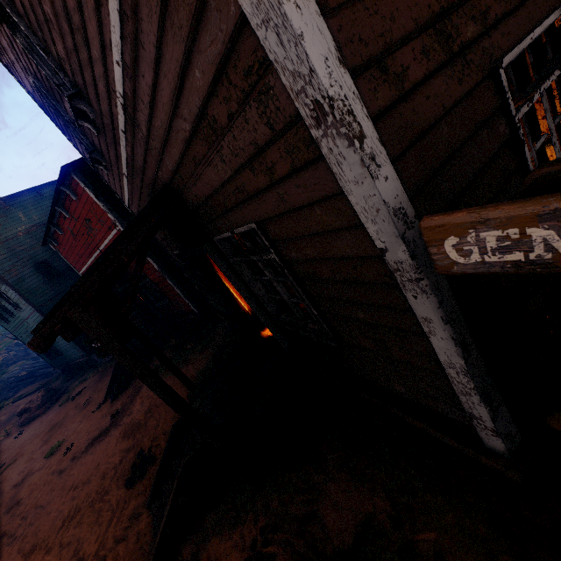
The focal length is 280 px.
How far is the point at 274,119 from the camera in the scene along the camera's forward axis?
1.48 metres

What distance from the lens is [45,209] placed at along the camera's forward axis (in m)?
18.3

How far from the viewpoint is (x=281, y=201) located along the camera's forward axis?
1973 mm

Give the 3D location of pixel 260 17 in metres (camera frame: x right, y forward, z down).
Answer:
(-0.08, 1.13, -1.06)

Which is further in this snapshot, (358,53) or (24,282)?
(24,282)

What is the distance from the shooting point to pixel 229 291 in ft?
19.5

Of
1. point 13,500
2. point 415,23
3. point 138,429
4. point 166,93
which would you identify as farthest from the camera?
point 13,500

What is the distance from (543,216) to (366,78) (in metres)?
0.95

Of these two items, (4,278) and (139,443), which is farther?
(4,278)

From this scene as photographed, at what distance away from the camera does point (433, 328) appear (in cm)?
168

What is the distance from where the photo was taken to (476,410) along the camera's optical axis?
195cm

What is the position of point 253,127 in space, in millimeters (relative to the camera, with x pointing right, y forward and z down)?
(-156, 1641, -895)

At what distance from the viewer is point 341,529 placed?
3256 millimetres

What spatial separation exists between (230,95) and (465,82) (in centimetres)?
136

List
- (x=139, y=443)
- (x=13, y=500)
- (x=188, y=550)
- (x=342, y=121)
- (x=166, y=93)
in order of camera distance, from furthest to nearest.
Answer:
(x=13, y=500) > (x=139, y=443) > (x=188, y=550) > (x=166, y=93) > (x=342, y=121)

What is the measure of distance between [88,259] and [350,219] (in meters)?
14.5

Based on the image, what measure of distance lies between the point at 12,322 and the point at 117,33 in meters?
25.1

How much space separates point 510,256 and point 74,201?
12.3 metres

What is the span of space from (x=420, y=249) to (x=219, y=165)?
1.64 metres

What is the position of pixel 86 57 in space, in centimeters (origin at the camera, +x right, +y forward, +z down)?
(-190, 274, -218)

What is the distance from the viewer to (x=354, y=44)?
1.23 m

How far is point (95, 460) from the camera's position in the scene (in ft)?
26.6

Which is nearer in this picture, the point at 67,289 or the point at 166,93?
the point at 166,93
